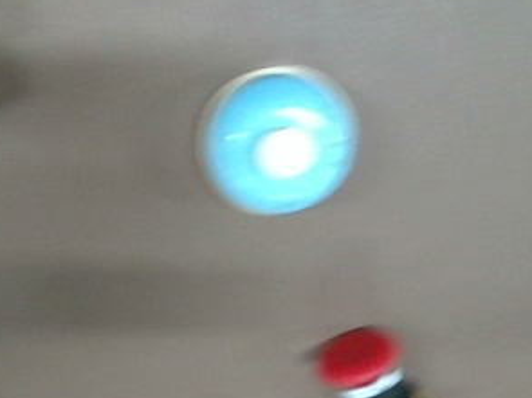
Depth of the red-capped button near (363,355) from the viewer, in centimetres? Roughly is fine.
32 cm

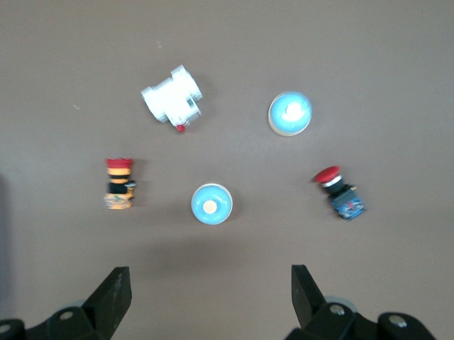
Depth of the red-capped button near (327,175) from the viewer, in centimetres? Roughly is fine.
40 cm

